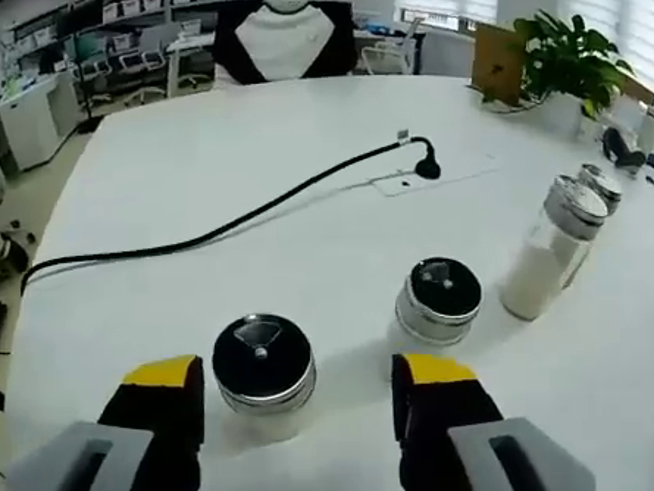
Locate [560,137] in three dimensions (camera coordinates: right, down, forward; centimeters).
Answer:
(66.2, -28.0, 64.1)

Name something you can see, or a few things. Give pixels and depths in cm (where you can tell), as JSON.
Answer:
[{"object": "white worktop", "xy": [262, 166], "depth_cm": 41.1}, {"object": "black-and-silver cap", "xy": [263, 375], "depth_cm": 11.6}, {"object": "black cable", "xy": [222, 230]}, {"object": "black cap", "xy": [437, 299], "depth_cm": 14.9}]

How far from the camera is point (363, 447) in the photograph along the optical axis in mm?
167

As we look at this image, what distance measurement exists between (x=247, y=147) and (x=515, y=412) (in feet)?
1.570

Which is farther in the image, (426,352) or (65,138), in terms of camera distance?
(65,138)

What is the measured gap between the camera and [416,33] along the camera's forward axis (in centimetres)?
222.2

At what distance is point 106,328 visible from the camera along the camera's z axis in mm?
209

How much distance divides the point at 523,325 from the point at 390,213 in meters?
0.190

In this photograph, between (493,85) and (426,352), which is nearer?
(426,352)

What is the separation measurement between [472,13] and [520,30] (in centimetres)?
241.7

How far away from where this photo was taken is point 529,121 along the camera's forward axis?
70.7cm

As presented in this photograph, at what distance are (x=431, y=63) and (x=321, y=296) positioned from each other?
332.1 cm

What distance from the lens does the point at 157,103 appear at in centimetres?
65.9

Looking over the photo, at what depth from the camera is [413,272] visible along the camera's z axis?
6.39 inches

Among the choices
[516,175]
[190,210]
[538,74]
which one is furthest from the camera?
[538,74]

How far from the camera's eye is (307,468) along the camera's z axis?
0.509 feet

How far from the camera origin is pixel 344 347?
22.3cm

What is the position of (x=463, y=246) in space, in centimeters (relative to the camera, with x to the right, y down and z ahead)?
(14.7, 0.3, 31.0)
